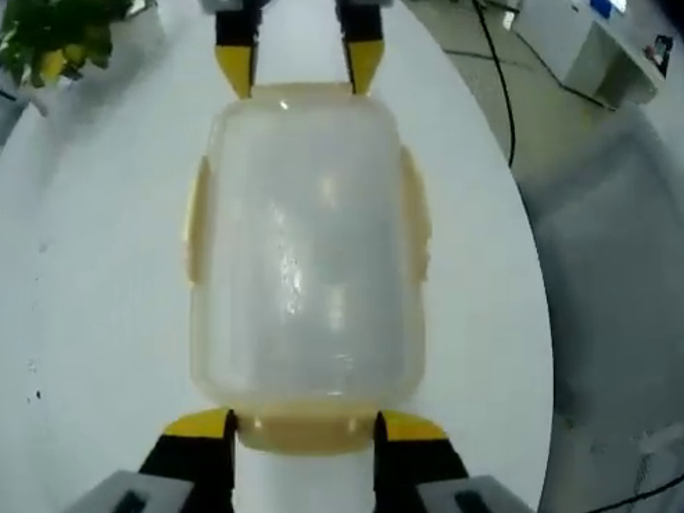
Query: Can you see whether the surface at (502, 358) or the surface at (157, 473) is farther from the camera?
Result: The surface at (502, 358).
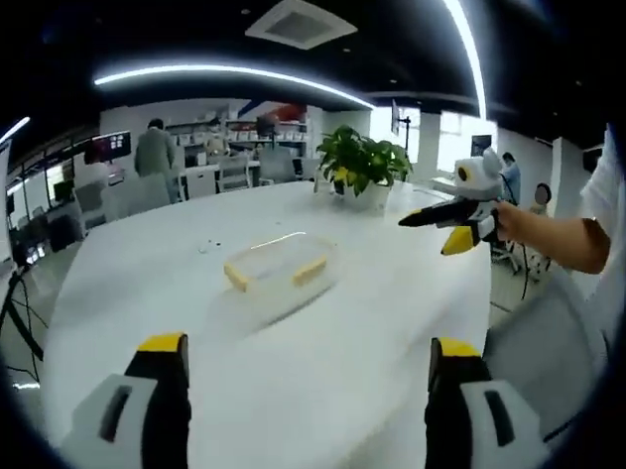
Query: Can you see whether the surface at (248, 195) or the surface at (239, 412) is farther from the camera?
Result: The surface at (248, 195).
